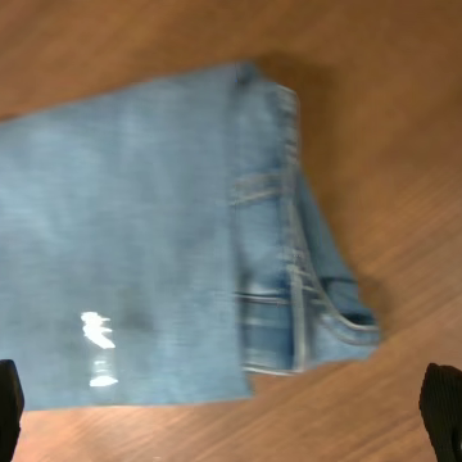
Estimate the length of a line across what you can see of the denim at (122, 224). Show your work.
True span ≈ 17.7 cm
Edges: (90, 99), (169, 403)
Span in the image = √((169 − 90)² + (403 − 99)²) = 314 px
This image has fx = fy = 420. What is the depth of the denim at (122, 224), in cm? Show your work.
Distance from the camera = focal length × true span / span in the image = 420 × 17.7 / 314 = 23.7 cm
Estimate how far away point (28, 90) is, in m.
0.280
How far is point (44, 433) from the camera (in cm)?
27.9
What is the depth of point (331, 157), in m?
0.240
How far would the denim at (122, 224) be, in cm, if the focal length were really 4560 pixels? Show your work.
Distance from the camera = focal length × true span / span in the image = 4560 × 17.7 / 314 = 257.0 cm
